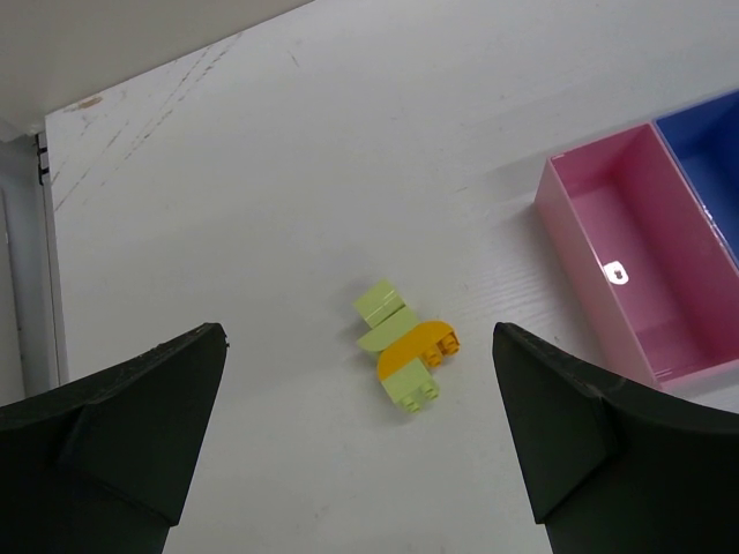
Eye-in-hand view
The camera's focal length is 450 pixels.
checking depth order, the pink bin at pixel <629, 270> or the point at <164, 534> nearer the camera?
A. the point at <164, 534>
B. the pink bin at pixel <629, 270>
A
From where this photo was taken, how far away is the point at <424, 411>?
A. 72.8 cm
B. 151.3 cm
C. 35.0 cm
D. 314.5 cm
C
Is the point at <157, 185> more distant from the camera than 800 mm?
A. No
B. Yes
A
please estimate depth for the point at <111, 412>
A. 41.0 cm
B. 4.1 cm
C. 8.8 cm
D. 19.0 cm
C
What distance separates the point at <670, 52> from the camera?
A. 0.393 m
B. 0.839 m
A
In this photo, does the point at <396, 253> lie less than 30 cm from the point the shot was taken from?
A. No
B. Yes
A
